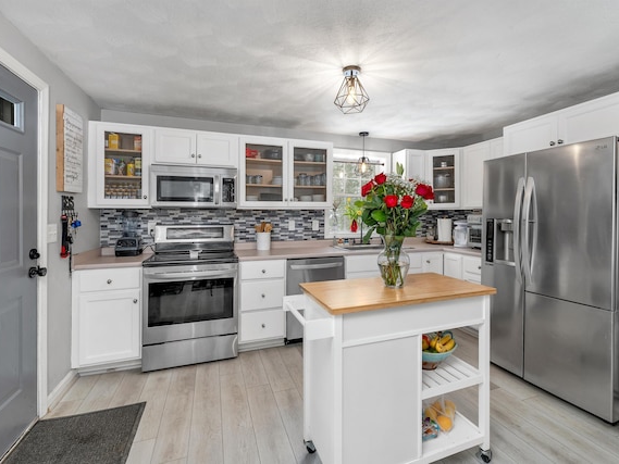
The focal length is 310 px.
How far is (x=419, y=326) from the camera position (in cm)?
149

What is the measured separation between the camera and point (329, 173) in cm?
361

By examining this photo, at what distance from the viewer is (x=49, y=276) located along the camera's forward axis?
7.17 feet

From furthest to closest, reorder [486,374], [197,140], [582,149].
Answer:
1. [197,140]
2. [582,149]
3. [486,374]

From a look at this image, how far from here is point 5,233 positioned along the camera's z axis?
5.79 feet

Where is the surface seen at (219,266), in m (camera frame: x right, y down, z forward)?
(-0.82, 0.32, 2.86)

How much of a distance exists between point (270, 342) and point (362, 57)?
2.66 m

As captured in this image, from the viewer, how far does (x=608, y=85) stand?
2.49 m

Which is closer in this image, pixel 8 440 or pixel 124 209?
pixel 8 440

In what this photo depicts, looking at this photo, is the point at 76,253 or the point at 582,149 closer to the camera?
the point at 582,149

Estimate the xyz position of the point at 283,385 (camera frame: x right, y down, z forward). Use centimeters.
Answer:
(-20, 122, 247)

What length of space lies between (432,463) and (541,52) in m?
2.63

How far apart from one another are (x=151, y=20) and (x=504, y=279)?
3.09 m

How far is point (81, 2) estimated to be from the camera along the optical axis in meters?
1.64

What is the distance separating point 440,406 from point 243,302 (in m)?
1.89

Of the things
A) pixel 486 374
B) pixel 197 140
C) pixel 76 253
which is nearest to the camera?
pixel 486 374

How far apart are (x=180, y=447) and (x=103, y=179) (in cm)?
231

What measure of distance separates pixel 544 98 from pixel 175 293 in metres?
3.77

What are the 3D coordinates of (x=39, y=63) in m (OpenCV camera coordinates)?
(-1.78, -1.12, 2.09)

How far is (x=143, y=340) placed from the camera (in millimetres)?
2660

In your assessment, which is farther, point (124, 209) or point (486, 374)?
point (124, 209)

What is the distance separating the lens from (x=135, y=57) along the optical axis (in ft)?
7.12

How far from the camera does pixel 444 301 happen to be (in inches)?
60.5
